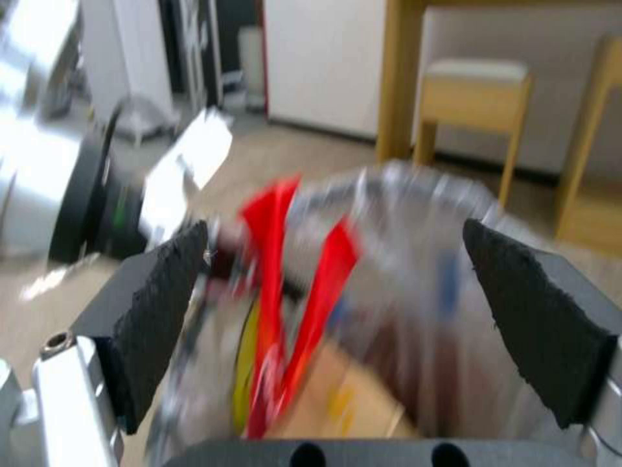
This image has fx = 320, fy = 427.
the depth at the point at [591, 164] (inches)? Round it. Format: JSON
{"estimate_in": 54}
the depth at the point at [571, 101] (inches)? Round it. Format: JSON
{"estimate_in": 54}
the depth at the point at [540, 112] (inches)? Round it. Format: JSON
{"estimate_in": 56}
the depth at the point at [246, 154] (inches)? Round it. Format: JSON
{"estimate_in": 72}
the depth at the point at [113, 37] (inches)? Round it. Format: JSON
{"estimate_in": 74}
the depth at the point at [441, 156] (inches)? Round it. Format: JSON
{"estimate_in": 66}
